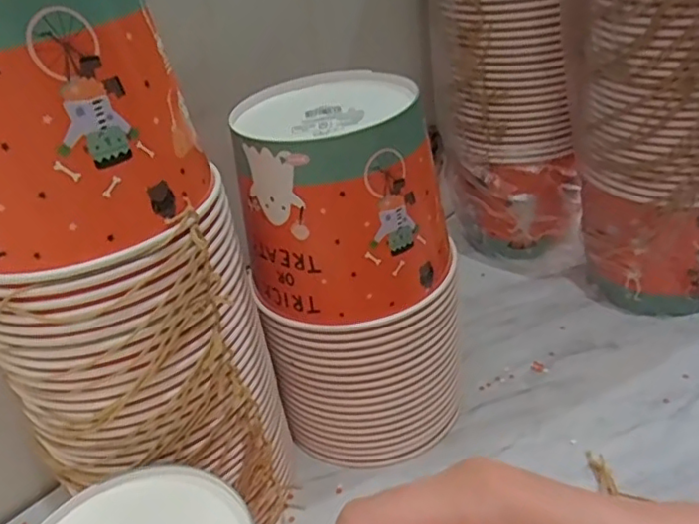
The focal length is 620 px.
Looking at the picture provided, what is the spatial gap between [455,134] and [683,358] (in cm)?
30.5

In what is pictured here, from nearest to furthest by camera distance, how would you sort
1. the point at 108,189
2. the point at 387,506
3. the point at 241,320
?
the point at 387,506
the point at 108,189
the point at 241,320

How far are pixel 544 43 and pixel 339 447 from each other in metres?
0.400

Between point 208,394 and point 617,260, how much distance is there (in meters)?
0.408

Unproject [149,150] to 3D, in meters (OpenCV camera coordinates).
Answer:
(-0.103, -0.057, 0.318)

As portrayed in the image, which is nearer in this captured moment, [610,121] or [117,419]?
[117,419]

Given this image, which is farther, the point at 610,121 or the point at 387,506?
the point at 610,121

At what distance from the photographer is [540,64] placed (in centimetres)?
57.5

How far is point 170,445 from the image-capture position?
382 millimetres

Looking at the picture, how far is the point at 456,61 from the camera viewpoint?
61.4 centimetres

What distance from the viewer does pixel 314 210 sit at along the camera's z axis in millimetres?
391

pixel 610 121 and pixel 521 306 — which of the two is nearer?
pixel 610 121

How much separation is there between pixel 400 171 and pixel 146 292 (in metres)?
0.171

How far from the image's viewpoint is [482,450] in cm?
50.0

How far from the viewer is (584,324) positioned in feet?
1.987

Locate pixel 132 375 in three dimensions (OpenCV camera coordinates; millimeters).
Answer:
(-123, 64, 351)

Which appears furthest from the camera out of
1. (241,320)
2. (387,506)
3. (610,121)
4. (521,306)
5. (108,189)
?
(521,306)

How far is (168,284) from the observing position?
339mm

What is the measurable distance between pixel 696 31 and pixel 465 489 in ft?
1.324

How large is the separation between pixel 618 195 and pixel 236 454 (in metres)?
0.391

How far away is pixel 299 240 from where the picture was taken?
15.93 inches

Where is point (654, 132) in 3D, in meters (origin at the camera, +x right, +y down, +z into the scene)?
(0.248, -0.105, 0.504)

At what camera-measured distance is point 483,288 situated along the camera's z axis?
2.200 feet
